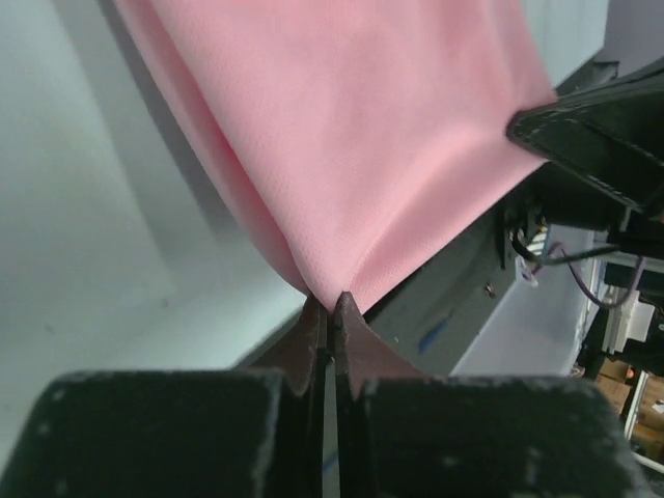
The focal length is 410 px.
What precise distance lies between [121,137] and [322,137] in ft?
0.212

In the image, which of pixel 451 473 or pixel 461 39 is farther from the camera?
pixel 461 39

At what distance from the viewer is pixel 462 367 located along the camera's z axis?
35.1cm

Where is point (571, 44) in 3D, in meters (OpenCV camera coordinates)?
(0.241, -0.206, 0.406)

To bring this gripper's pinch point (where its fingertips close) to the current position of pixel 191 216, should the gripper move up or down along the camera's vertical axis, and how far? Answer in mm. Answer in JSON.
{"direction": "up", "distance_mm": 29}

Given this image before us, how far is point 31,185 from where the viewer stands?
0.106m

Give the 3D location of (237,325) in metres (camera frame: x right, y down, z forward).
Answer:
(-0.040, 0.032, 0.167)

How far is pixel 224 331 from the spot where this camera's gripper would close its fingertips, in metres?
0.047

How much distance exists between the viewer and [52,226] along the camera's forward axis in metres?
0.111

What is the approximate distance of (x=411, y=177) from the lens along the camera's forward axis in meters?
0.174

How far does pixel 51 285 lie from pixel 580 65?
1.743ft

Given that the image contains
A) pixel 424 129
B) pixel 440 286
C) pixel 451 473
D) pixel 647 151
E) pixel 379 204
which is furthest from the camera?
pixel 440 286

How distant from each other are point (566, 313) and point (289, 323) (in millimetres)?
623

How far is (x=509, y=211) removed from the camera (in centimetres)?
34.0

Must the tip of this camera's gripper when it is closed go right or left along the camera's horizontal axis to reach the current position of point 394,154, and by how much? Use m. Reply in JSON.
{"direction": "right", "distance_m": 0.028}

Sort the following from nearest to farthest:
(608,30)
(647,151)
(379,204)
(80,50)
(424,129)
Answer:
(80,50)
(379,204)
(424,129)
(647,151)
(608,30)

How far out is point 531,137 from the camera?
208mm

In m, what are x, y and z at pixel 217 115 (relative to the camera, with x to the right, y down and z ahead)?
(-0.034, -0.038, 0.117)

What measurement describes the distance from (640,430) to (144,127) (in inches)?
172.50

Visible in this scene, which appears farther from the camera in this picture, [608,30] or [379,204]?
[608,30]

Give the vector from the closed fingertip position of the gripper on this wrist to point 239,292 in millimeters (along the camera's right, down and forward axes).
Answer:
(-36, 0, 14)

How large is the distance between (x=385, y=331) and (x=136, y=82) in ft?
0.612

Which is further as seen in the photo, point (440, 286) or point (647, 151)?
point (440, 286)

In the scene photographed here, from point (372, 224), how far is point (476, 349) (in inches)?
10.45

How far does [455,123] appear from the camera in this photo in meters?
0.192

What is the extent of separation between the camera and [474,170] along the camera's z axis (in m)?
0.197

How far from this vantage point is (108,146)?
117 millimetres
